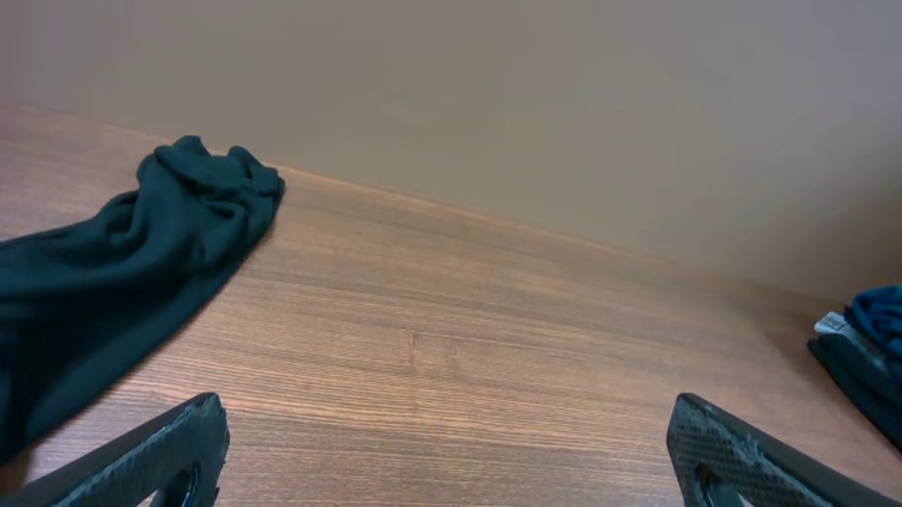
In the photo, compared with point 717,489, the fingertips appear higher.
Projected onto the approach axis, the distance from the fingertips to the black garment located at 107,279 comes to 6.6 inches.
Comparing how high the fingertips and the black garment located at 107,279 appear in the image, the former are lower.
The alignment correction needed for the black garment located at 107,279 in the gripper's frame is 8.2 inches left and 2.5 inches down.
